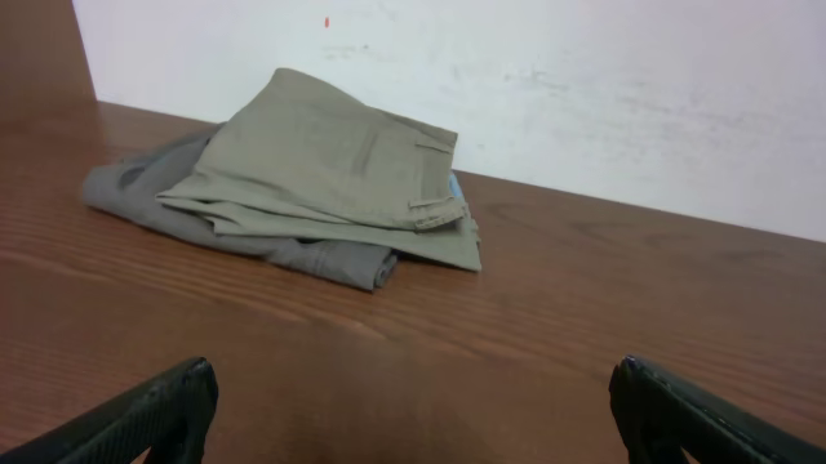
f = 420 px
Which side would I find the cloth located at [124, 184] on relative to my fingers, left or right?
Left, no doubt.
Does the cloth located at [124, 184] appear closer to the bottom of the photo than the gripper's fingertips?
No.
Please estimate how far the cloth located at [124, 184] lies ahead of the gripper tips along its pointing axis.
The cloth located at [124, 184] is 29.9 centimeters ahead.
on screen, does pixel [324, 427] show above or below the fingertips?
Pixel [324, 427] appears below the fingertips in the image.
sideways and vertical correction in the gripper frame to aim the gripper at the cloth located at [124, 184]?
The gripper should go 27.4 centimeters to the left and 5.9 centimeters down.
